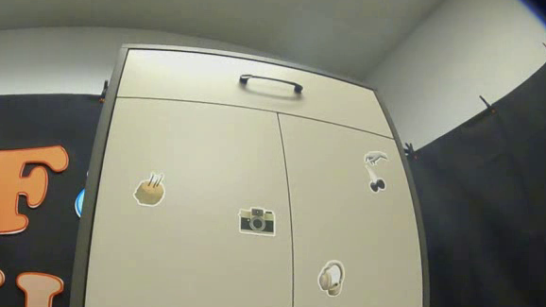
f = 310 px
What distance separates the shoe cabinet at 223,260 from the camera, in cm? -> 33.7
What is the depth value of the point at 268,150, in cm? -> 46.1
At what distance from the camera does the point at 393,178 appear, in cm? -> 51.9
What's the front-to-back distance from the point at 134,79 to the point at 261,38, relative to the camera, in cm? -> 210.2
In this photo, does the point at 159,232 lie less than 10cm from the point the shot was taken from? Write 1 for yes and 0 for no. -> 0
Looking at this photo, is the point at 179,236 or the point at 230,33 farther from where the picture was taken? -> point at 230,33
